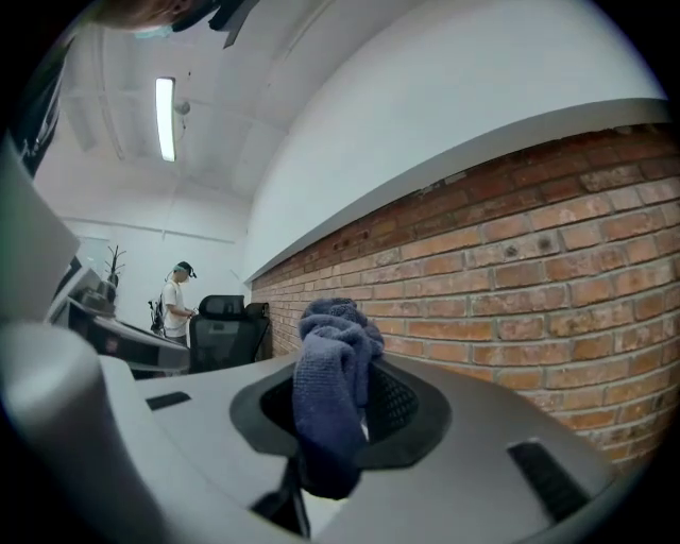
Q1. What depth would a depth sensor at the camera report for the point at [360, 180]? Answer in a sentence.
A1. The scene depth at the point at [360, 180] is 48.1 cm.

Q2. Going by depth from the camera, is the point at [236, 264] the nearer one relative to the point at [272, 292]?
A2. No.

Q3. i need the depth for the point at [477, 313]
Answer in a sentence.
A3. From where the picture was taken, the point at [477, 313] is about 31.4 cm away.

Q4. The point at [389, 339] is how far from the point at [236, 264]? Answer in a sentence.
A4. The actual distance between the point at [236, 264] and the point at [389, 339] is close to 299.0 cm.

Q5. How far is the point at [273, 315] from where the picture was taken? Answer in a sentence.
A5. The point at [273, 315] has a depth from the camera of 144.4 cm.

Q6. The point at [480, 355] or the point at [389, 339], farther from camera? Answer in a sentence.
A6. Seen from the camera, of the point at [480, 355] and the point at [389, 339] the further one is the point at [389, 339].

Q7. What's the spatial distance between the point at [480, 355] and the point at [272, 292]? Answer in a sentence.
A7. The point at [480, 355] and the point at [272, 292] sit about 163.0 cm from each other.

